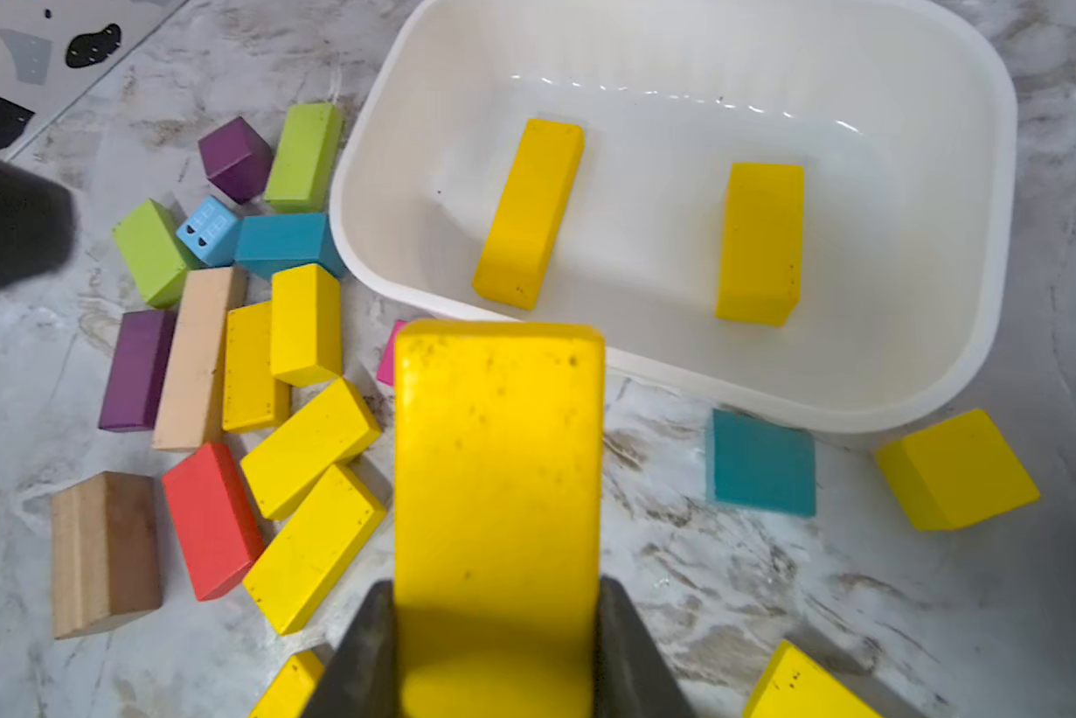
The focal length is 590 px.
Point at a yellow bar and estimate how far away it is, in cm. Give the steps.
Position in the image: (767, 186)
Edges: (755, 322), (770, 165)
Apparent span = √((770 − 755)² + (322 − 165)²) = 158 px
Physical span ≈ 6.2 cm
Depth = focal length × physical span ÷ apparent span = 590 × 6.2 ÷ 158 = 23.2 cm
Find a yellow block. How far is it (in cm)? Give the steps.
Position in the image: (500, 386)
Edges: (396, 561), (598, 567)
Apparent span = √((598 − 396)² + (567 − 561)²) = 202 px
Physical span ≈ 2.8 cm
Depth = focal length × physical span ÷ apparent span = 590 × 2.8 ÷ 202 = 8.2 cm
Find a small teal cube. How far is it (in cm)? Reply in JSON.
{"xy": [762, 460], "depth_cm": 21.4}
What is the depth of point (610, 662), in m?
0.077
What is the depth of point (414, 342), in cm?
8.1
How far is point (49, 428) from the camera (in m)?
0.329
